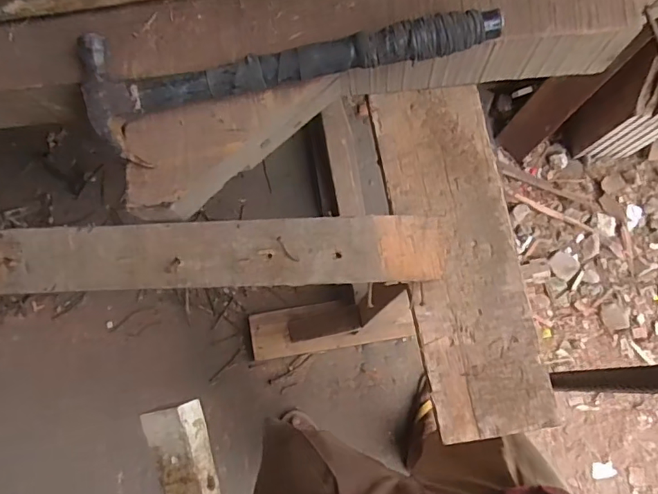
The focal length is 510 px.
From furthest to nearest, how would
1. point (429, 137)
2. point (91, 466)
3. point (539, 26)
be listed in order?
point (91, 466), point (429, 137), point (539, 26)

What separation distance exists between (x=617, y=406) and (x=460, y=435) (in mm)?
996

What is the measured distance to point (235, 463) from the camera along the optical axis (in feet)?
3.86

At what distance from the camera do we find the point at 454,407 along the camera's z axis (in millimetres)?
445

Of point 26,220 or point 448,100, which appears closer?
point 448,100

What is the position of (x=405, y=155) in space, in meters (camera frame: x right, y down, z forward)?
(0.073, -0.087, 0.486)

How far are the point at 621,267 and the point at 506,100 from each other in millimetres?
499

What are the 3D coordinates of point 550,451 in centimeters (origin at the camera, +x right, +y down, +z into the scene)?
(53.0, 49.2, 121.6)

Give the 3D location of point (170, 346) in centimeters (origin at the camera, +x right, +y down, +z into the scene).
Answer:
(-38.5, 24.1, 122.7)

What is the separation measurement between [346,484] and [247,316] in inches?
27.87

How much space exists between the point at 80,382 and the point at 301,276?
1.03 metres

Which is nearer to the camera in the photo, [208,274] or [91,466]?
[208,274]

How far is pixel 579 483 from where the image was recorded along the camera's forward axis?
1191 millimetres

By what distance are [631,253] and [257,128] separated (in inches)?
45.62

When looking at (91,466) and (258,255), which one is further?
(91,466)

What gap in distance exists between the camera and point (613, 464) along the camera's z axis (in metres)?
1.20

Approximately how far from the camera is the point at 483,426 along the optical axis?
0.44 metres

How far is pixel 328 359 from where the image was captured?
121.7 cm

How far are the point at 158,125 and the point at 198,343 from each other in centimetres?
86.6

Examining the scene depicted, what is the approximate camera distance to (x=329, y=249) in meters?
0.43

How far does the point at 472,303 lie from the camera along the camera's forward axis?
1.513 ft

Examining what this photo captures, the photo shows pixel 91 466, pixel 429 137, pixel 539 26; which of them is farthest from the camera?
pixel 91 466

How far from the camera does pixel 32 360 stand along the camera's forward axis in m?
1.24
